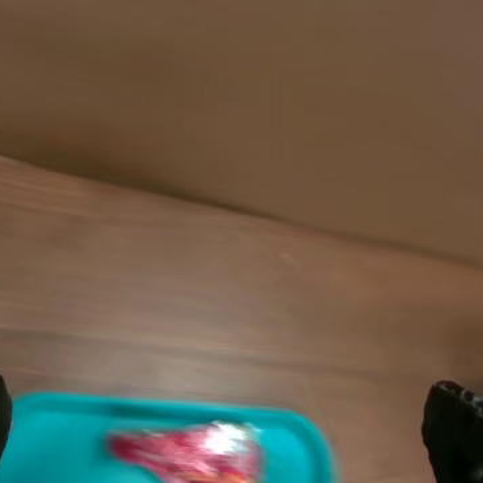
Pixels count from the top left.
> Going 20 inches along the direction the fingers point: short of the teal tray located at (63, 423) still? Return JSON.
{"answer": false}
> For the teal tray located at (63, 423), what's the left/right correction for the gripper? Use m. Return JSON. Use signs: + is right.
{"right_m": -0.126}
